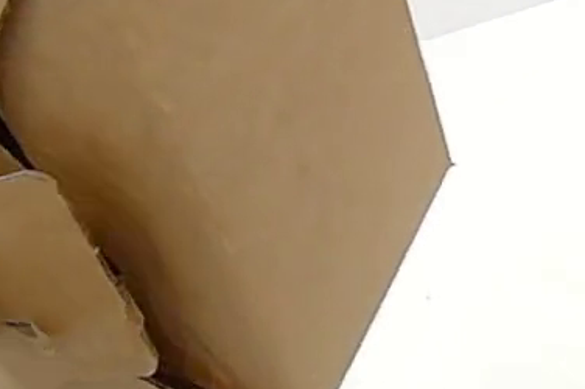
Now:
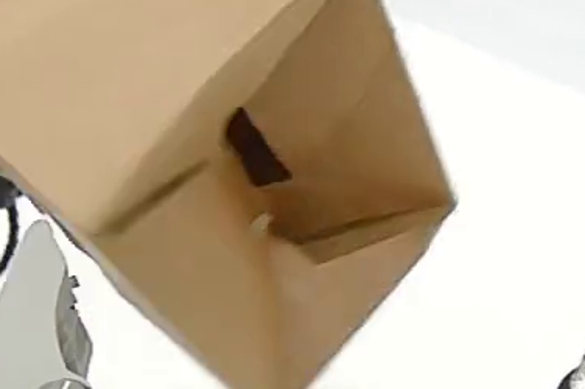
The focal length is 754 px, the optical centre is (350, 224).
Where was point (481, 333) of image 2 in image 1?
out of view
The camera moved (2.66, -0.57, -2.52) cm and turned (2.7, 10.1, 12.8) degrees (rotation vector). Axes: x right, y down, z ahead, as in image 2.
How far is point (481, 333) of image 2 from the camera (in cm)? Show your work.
In image 1: out of view, so can't triangulate
Depth by eye ≈ 47.0 cm
